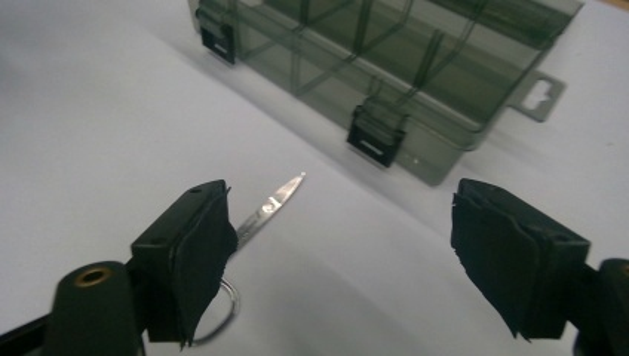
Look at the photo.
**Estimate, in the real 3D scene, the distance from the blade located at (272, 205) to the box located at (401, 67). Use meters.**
0.126 meters

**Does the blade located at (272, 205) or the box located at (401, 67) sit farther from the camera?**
the box

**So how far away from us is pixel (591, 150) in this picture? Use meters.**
0.192 meters

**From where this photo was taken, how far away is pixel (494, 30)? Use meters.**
0.215 meters

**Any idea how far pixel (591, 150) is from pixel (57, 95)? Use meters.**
0.311 meters

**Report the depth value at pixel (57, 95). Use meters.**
0.178 meters

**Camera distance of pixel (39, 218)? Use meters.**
0.136 meters

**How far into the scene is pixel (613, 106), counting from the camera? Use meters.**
0.220 meters

